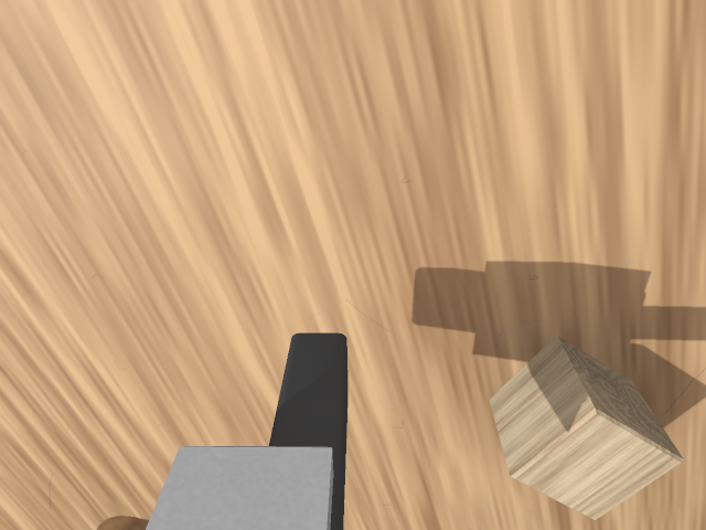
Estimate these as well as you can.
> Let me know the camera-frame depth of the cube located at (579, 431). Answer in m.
Depth: 0.116 m.
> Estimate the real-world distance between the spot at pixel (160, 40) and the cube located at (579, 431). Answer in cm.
Somewhere around 13.4 cm.
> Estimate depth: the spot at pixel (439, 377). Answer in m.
The camera is 0.149 m from the spot at pixel (439, 377).
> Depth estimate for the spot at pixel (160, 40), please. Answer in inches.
4.2 in from the camera.
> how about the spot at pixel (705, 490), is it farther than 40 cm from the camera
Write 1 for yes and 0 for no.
0
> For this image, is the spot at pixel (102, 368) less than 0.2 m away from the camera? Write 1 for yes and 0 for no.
1
